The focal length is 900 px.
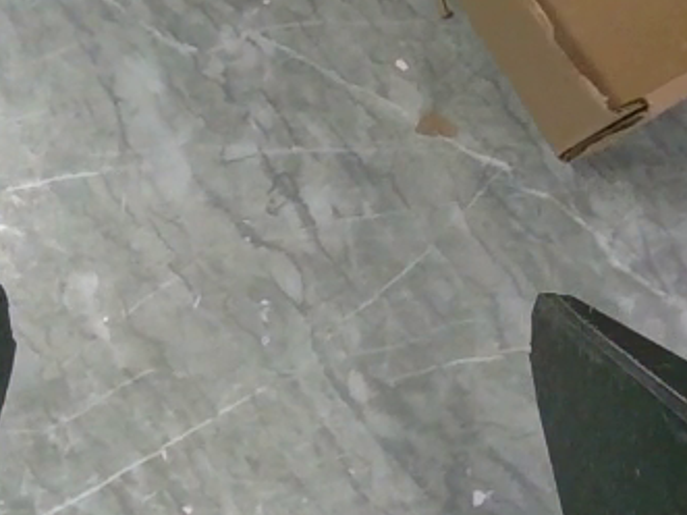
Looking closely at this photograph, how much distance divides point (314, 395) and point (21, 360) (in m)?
0.093

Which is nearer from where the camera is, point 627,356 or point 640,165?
point 627,356

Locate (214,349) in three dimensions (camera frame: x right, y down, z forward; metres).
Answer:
(-0.040, 0.028, 0.280)

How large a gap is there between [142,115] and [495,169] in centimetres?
11.3

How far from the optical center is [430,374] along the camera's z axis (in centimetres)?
27.8

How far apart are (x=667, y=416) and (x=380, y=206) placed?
0.189 m

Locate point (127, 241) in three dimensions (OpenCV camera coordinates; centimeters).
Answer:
(-6.9, -0.5, 28.3)

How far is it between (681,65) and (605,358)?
0.623ft

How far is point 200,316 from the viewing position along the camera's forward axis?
28.1 centimetres

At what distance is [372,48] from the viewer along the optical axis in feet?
0.934

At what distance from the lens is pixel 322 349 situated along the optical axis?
0.279m

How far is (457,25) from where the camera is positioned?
0.285m

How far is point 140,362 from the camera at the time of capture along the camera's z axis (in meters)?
0.280

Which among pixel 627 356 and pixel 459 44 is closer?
pixel 627 356

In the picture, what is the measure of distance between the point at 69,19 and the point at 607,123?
0.565 ft

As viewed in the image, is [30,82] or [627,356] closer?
[627,356]

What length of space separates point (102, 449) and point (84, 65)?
0.122 meters

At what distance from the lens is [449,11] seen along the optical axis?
0.285 metres

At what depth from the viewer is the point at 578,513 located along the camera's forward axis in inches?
5.07

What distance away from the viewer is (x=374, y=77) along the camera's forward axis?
0.284 meters

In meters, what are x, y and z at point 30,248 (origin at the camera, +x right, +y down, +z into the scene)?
(-0.100, -0.003, 0.284)
